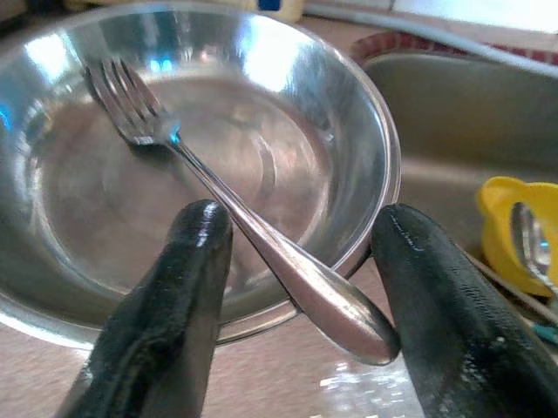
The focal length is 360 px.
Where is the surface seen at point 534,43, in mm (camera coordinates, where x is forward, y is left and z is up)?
(362, -264, 171)

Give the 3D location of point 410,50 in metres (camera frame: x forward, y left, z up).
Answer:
(0.341, -0.127, 0.155)

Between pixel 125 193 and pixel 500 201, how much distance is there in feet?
1.095

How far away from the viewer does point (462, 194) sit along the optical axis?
42.2 cm

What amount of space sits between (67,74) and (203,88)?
0.067m

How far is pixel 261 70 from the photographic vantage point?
19.7 centimetres

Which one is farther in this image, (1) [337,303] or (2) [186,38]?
(2) [186,38]

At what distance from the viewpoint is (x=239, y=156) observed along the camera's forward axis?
18.2cm

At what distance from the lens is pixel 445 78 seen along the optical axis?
35.2 cm

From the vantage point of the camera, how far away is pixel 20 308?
9.6 cm

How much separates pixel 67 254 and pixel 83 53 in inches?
4.06

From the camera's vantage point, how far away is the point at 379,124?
15.2cm

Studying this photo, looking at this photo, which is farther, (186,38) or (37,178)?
(186,38)

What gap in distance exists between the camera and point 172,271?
0.224ft

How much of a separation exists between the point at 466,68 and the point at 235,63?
261mm

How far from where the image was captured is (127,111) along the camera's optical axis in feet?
0.578

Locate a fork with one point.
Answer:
(235, 218)

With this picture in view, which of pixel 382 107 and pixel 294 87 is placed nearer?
pixel 382 107
